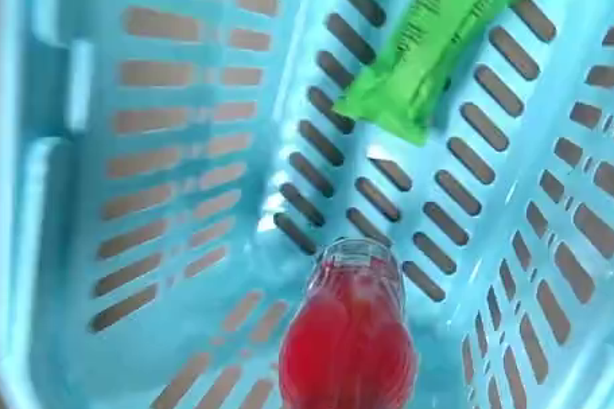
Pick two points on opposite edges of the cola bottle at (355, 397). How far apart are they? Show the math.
True size ≈ 4.1 cm
Opposite edges: (282, 396), (407, 399)
Size in the image = √((407 - 282)² + (399 - 396)²) = 125 px
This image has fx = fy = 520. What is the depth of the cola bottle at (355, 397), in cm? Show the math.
Distance from the camera = focal length · true size / size in the image = 520 · 4.1 / 125 = 17.1 cm
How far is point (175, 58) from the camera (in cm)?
22.2
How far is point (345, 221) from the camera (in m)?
0.352
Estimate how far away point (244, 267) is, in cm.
36.1
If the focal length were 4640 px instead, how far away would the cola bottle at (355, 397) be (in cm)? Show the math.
Distance from the camera = focal length · true size / size in the image = 4640 · 4.1 / 125 = 152.2 cm
